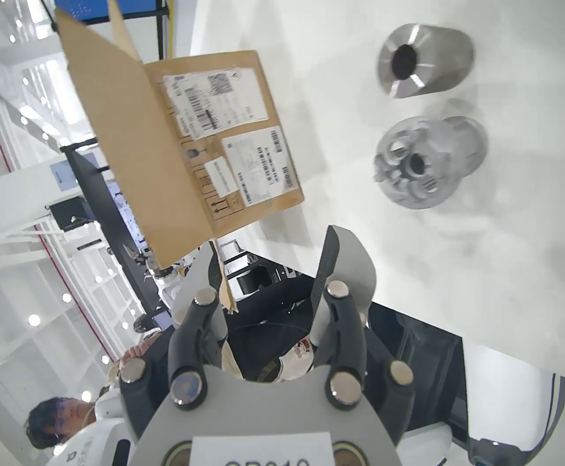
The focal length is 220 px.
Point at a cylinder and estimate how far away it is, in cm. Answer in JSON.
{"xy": [423, 60], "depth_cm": 10.7}
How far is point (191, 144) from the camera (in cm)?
27.1
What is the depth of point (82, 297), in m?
4.26
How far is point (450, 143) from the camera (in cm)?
11.3
